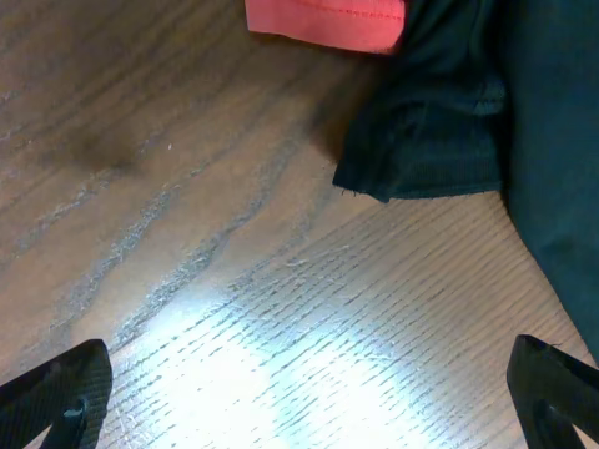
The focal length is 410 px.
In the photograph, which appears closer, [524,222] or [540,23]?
[540,23]

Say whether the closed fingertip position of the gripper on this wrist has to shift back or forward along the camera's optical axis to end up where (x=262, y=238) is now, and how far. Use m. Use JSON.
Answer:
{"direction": "forward", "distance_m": 0.070}

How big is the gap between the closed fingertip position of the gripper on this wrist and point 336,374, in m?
0.095

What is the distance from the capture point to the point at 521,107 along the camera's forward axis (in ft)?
0.474

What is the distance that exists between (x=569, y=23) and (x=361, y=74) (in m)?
0.072

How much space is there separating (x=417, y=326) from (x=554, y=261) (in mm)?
71

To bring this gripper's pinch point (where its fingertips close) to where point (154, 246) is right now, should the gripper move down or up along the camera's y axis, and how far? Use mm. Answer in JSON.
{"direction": "up", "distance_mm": 26}

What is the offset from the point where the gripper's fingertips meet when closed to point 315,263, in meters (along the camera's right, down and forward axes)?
(0.005, -0.018, 0.076)

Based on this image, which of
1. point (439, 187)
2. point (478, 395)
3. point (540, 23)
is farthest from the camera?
point (478, 395)

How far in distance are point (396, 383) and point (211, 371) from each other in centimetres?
8.5

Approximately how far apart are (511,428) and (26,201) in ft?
0.806

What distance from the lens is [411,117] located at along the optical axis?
140mm

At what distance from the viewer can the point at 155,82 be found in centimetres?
14.6

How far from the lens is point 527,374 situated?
84 mm

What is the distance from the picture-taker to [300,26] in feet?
0.463

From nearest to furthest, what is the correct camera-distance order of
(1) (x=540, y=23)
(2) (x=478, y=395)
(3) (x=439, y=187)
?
(1) (x=540, y=23) → (3) (x=439, y=187) → (2) (x=478, y=395)

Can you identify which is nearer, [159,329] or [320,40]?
[320,40]

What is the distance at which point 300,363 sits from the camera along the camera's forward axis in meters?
0.179

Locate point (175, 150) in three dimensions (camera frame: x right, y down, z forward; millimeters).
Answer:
(-46, -28, 152)

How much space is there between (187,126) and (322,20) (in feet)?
0.201

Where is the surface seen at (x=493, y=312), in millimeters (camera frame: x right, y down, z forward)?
(93, 42, 191)

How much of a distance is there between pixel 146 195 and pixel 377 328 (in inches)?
4.45

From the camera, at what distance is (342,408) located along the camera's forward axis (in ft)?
0.613

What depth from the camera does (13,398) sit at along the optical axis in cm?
7.0

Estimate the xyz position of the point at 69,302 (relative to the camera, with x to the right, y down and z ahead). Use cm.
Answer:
(-8.9, 3.0, 15.7)

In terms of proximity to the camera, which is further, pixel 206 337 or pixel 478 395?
pixel 478 395

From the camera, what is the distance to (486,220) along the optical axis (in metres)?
0.180
